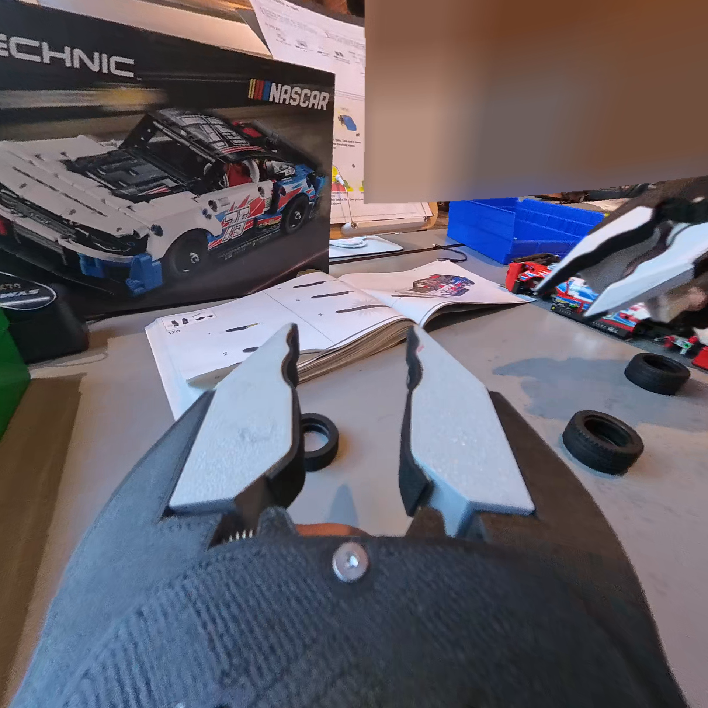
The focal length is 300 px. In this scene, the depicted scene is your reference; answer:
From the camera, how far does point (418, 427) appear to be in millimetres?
80

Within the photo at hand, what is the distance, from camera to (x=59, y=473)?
0.193 metres

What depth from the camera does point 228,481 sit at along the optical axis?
6.6 cm

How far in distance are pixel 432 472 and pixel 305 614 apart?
0.037m

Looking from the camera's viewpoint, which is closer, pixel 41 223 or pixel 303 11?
pixel 41 223

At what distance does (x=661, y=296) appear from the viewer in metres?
0.221

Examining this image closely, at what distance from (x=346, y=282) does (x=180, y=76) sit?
283 millimetres

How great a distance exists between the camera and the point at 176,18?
4.679m

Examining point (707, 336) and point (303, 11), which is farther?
point (303, 11)

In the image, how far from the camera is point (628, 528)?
0.180 meters

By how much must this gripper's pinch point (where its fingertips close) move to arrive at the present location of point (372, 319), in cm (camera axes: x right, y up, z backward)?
(2.1, 2.3, -17.4)

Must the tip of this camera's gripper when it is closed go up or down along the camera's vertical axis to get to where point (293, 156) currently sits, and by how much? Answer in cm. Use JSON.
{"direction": "up", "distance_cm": 23.6}

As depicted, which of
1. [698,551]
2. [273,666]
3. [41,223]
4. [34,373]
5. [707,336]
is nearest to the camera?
[273,666]

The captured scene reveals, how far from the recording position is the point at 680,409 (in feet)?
0.898

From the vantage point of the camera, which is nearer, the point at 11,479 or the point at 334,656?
the point at 334,656

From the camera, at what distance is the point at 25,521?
0.168 meters

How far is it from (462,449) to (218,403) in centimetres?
6.9

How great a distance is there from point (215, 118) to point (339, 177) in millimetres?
254

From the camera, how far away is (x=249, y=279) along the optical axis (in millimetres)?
429

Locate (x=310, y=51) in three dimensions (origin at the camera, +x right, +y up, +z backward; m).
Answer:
(-0.078, 0.543, -0.532)

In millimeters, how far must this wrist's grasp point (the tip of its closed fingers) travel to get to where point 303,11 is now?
748

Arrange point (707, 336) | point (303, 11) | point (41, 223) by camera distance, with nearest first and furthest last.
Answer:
1. point (41, 223)
2. point (707, 336)
3. point (303, 11)

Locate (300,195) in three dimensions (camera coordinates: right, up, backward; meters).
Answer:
(-0.073, 0.216, -0.406)

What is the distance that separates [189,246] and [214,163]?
0.327ft

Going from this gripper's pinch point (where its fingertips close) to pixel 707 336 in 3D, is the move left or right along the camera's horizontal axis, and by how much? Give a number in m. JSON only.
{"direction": "right", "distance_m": 0.378}

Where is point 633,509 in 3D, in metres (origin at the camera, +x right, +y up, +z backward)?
(0.179, -0.100, -0.190)

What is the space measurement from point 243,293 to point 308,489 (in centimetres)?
32.7
